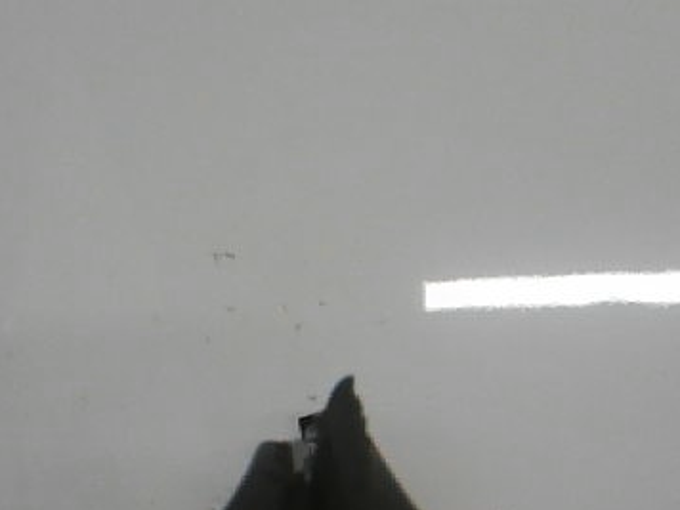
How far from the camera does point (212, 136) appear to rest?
0.388 meters

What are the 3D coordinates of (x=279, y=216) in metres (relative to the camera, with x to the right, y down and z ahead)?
(-0.025, -0.016, 0.386)

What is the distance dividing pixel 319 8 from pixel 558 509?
0.742ft

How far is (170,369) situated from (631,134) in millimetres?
211

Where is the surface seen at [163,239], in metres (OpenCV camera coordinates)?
(-0.073, -0.006, 0.386)

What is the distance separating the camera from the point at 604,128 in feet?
1.265

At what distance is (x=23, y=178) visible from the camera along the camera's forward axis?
0.388 m

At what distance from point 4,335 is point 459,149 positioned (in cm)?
20.3

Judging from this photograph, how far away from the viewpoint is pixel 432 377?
0.382 meters

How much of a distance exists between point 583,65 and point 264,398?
187 mm

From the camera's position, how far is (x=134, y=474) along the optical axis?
382 millimetres

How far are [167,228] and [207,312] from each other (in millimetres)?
39

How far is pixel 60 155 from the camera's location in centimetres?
38.9

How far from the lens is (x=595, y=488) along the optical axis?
0.379 m

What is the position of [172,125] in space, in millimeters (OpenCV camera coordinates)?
(-69, -54, 389)

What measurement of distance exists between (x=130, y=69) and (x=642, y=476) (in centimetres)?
26.7

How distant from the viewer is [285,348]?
384 mm

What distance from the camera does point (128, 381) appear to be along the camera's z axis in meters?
0.384
